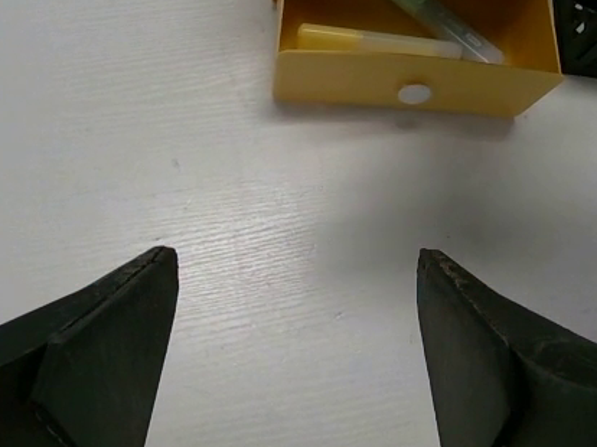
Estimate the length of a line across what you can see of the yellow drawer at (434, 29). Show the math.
Actual span ~ 19.2 cm
Endpoints: (279, 18), (554, 38)
Span in the image = sqrt((554 - 279)**2 + (38 - 18)**2) = 276 px
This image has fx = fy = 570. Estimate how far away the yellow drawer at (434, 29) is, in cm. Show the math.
Distance from the camera = focal length * actual span / span in the image = 570 * 19.2 / 276 = 39.7 cm
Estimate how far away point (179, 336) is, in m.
0.341
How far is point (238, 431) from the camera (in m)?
0.328
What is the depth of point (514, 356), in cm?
7.8
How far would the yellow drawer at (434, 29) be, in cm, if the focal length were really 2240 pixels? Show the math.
Distance from the camera = focal length * actual span / span in the image = 2240 * 19.2 / 276 = 155.8 cm
